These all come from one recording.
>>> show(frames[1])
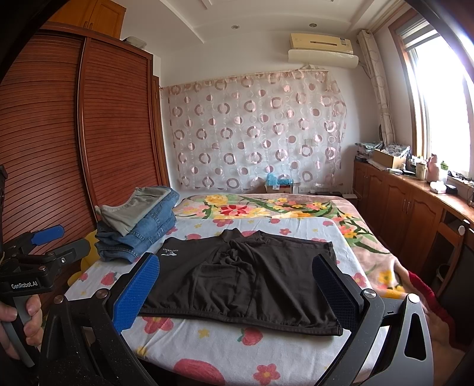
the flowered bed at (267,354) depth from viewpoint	15.5 cm
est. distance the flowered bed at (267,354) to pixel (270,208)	115.6 cm
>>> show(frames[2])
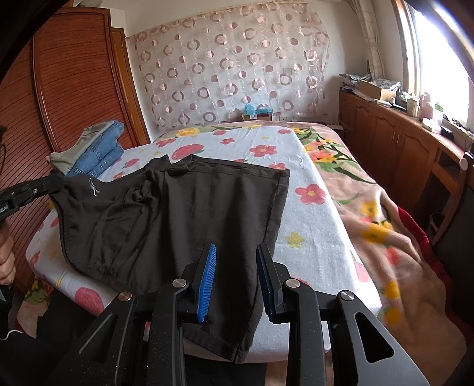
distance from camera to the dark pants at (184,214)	21.3 cm
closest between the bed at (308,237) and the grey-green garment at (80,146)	the bed
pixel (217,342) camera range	10.9 cm
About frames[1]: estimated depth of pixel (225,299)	23.7 cm
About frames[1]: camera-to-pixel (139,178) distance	126.4 cm
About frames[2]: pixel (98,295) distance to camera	14.7 cm
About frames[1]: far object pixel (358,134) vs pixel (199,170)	pixel (199,170)
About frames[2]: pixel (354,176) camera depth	65.8 cm
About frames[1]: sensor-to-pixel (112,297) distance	6.2 cm
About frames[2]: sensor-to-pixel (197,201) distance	23.1 cm
